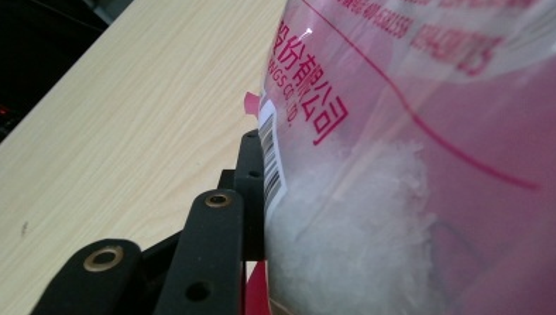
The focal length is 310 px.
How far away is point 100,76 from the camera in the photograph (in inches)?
14.11

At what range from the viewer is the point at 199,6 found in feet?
1.052

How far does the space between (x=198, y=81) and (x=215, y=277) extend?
22.6cm

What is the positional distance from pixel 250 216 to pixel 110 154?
22.9cm

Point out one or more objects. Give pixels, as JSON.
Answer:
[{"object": "bag", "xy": [414, 161]}]

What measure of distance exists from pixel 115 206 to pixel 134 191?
2.1 cm

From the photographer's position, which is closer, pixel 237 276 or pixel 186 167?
pixel 237 276

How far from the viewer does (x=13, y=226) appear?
29.0 cm

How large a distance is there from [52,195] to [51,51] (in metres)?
1.624

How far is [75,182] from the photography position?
27.4 centimetres

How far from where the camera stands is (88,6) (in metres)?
1.335

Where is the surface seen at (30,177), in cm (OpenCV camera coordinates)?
(-26.4, 2.1, 32.3)

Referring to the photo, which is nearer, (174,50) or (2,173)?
(174,50)

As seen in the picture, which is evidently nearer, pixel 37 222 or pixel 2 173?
pixel 37 222

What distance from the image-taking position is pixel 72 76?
40.4cm

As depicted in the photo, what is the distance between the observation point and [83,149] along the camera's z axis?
296mm

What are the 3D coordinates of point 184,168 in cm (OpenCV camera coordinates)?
(-6.5, 0.8, 21.4)

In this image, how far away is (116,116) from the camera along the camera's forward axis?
295 mm
